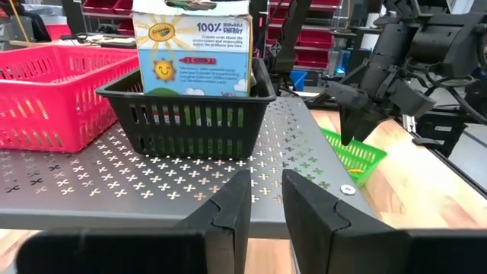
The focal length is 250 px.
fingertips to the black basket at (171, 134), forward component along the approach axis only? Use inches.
2.7 inches from the fingertips.
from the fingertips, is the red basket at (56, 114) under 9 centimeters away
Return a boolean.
false
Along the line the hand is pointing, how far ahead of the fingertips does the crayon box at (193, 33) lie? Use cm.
Around 6.6 centimeters to go.
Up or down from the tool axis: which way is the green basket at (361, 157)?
Shift down.
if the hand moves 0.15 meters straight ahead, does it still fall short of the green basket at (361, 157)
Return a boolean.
true
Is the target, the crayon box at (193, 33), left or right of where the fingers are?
Looks like left.
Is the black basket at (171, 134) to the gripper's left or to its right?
I'd say left.
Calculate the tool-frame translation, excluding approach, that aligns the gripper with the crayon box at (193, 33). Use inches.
The gripper should go 1.7 inches left and 2.6 inches up.
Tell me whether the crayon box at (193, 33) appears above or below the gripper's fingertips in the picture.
The crayon box at (193, 33) appears above the gripper's fingertips in the picture.
